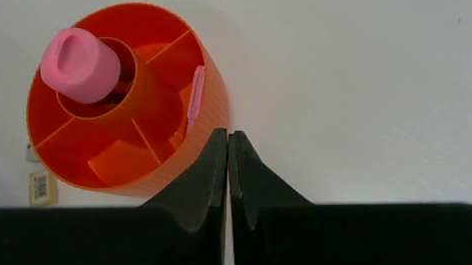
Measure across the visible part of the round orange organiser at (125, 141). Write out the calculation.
Physical span: about 14.8 cm
Edge pixels: (51, 171), (192, 31)
Span in pixels = sqrt((192 - 51)^2 + (171 - 31)^2) = 199 px
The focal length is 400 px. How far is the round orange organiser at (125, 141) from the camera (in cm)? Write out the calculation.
Distance = focal length * physical span / span in pixels = 400 * 14.8 / 199 = 29.7 cm
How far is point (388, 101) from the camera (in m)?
0.340
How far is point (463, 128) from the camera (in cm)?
31.9
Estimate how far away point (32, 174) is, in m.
0.376
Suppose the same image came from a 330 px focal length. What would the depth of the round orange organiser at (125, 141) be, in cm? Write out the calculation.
Distance = focal length * physical span / span in pixels = 330 * 14.8 / 199 = 24.5 cm
